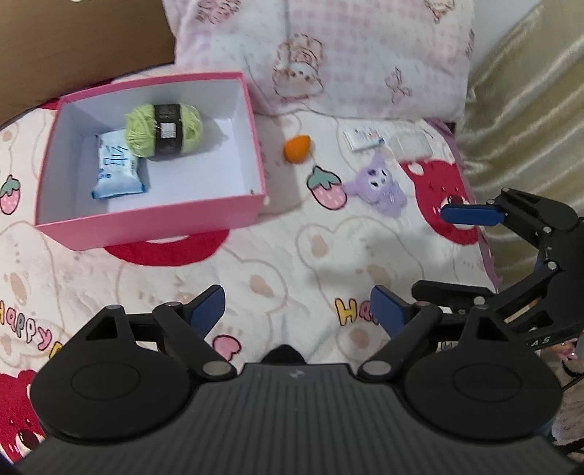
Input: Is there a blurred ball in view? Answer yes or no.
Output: no
Input: Locate the purple plush and estimate the distance from the camera (millimetres). If something is missing from the image, reply "can't see it".
Output: <378, 183>, 440 millimeters
Input: Where in the image do you see a pink box, and how far from the camera (in millimetres)? If something is missing from the image, reply "can't see it".
Output: <153, 228>, 306 millimeters
Input: Where in the image can you see a blue tissue pack? If something is missing from the image, reply "can't see it".
Output: <117, 166>
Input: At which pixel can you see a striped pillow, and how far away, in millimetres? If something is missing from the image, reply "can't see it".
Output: can't see it
